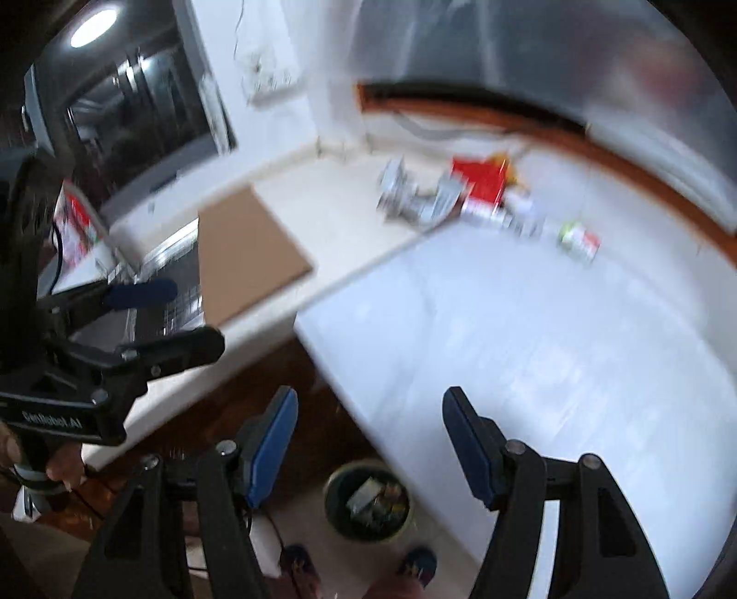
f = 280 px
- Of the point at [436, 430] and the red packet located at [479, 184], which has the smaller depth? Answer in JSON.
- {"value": "point at [436, 430]"}
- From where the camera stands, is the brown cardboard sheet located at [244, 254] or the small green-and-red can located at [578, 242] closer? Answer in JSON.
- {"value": "small green-and-red can"}
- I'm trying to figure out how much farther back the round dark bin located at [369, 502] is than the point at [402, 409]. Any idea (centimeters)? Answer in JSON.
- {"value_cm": 47.8}
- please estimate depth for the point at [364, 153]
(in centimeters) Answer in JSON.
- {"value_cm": 60.2}
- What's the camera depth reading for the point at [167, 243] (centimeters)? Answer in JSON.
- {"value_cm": 54.3}
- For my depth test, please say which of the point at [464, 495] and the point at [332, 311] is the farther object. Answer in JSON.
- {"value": "point at [332, 311]"}
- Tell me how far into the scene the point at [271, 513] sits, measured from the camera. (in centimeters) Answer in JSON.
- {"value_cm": 72.2}
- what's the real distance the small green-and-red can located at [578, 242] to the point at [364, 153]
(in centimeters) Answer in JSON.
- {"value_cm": 52.4}
